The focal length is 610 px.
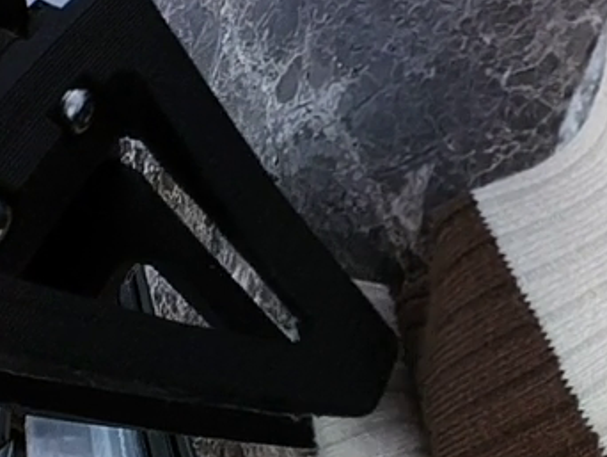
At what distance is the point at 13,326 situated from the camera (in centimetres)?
7.3

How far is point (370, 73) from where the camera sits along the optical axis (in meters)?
0.151

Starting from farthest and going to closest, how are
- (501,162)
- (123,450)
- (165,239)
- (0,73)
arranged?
(123,450) → (165,239) → (501,162) → (0,73)

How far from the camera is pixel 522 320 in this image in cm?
8.5

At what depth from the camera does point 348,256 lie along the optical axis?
14.4cm

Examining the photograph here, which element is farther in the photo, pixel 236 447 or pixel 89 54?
pixel 236 447

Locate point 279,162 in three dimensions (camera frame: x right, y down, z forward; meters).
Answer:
(-0.007, -0.020, 0.188)

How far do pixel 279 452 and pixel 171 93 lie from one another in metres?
0.103

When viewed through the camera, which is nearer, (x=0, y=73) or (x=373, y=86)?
(x=0, y=73)

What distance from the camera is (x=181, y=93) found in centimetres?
9.2

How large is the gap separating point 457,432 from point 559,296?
0.087 feet

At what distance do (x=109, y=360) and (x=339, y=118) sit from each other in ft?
0.330

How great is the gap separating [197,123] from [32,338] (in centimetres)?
4.1

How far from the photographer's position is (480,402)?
0.283 feet

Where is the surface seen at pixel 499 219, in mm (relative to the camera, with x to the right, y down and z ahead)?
(32, -1, 96)

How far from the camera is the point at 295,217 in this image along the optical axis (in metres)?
0.096

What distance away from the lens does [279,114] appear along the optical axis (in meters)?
0.195

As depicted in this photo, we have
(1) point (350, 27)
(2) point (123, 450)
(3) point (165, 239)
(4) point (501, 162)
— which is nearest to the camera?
(4) point (501, 162)

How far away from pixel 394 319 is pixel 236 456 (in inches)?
3.37

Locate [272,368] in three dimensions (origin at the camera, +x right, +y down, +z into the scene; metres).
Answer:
(-0.005, 0.021, 0.088)

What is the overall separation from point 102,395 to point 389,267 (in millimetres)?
67

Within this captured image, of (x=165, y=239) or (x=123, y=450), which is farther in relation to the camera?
(x=123, y=450)

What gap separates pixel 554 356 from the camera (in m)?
0.079
